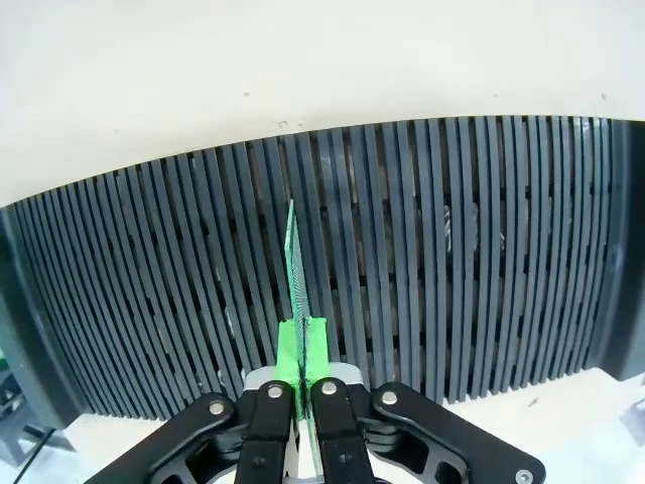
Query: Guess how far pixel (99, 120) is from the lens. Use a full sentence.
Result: From where the picture was taken, pixel (99, 120) is about 189 millimetres away.
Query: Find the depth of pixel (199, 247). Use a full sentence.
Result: The z-distance from the camera to pixel (199, 247) is 192 millimetres.
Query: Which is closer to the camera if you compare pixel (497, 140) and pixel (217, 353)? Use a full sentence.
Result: Measured from the camera, the closer of pixel (497, 140) and pixel (217, 353) is pixel (497, 140).
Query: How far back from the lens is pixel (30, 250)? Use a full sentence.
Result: The depth of pixel (30, 250) is 194 millimetres.
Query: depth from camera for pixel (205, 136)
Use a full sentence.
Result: Pixel (205, 136) sits 192 millimetres from the camera.
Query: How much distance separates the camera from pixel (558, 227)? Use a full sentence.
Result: Pixel (558, 227) appears at a camera distance of 181 millimetres.
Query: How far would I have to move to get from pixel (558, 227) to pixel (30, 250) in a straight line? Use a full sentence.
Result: The actual distance between pixel (558, 227) and pixel (30, 250) is close to 338 millimetres.
